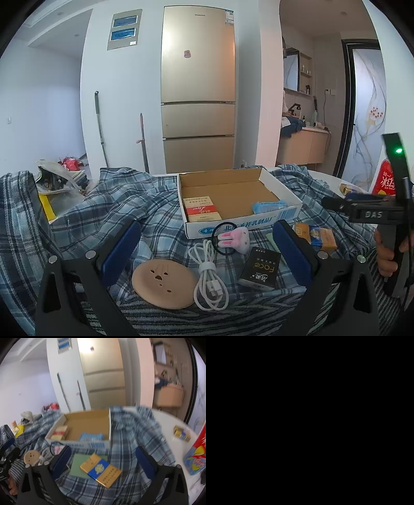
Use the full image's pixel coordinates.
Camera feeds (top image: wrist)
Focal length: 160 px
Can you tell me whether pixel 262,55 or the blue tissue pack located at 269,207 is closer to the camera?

I'd say the blue tissue pack located at 269,207.

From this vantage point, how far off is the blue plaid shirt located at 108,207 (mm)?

About 286 millimetres.

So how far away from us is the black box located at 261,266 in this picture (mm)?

Depth: 177 millimetres.

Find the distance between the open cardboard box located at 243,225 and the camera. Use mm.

It's roughly 259 millimetres from the lens.

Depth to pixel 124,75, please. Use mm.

Somewhere near 1168 millimetres.

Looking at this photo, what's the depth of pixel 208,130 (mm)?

It's about 1087 millimetres away.

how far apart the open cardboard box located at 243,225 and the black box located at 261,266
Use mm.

Around 89 millimetres.

